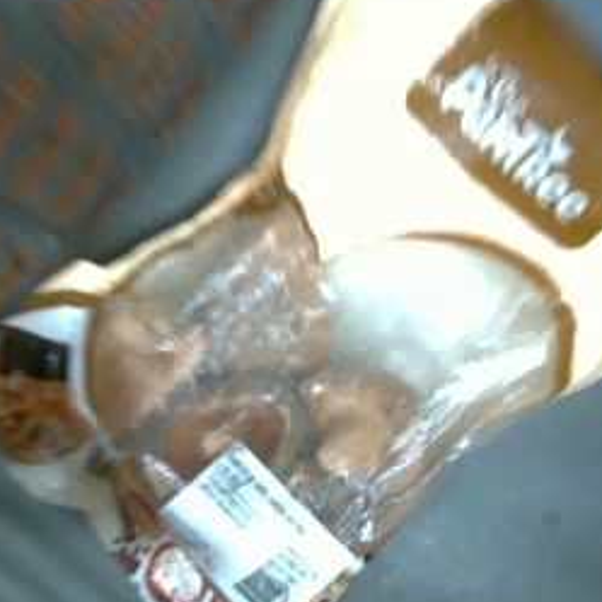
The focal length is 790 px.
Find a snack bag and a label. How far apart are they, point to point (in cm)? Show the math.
Snack bag: pixel (496, 226), depth ~ 22.8 cm
Label: pixel (269, 557), depth ~ 22.8 cm
Difference in the image plane ~ 11.6 cm
Depth difference = 22.8 - 22.8 = 0.0 cm
Distance = sqrt(difference in the image plane**2 + depth difference**2) = sqrt(11.6**2 + 0.0**2) = 11.6 cm
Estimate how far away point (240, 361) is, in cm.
23.0
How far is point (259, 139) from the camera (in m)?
0.248
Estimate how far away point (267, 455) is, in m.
0.227
